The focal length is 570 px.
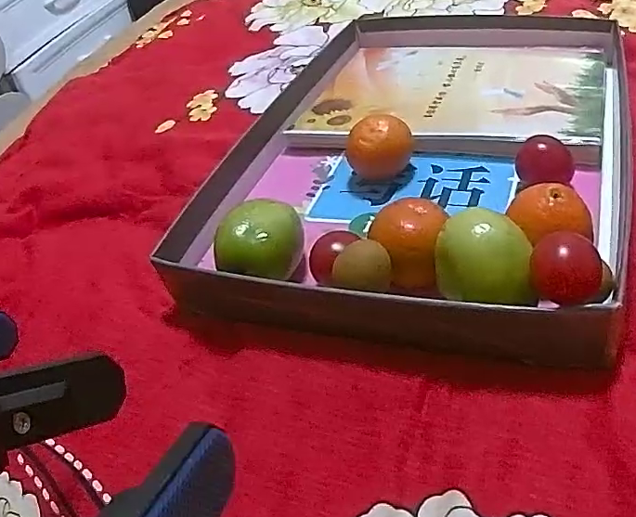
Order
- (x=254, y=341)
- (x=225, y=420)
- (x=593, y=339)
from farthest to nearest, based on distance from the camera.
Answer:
1. (x=254, y=341)
2. (x=225, y=420)
3. (x=593, y=339)

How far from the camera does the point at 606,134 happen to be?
296mm

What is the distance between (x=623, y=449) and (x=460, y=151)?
207mm

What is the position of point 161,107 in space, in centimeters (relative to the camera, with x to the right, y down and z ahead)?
(-14.6, -13.2, 48.9)

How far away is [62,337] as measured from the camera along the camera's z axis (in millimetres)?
314

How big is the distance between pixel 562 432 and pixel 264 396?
5.05 inches

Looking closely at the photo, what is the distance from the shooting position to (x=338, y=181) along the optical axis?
344mm

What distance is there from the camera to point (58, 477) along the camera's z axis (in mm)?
244

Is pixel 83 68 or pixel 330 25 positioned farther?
pixel 83 68

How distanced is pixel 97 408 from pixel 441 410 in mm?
133

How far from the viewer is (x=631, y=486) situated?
0.164m

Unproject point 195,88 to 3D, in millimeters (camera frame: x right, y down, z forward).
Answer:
(-117, -151, 497)

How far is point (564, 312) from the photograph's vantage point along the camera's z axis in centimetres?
19.3

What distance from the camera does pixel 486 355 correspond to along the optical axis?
227 millimetres

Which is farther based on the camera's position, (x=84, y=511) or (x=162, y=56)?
(x=162, y=56)

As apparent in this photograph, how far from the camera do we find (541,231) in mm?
226

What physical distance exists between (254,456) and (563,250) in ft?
0.491

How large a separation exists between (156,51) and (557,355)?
0.573 meters

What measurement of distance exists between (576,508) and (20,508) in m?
0.258

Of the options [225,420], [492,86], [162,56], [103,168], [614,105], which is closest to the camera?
[225,420]

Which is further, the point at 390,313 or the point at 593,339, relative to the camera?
the point at 390,313

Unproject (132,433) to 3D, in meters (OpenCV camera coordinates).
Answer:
(-0.092, 0.081, 0.254)

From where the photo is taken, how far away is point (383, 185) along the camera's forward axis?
32.9cm
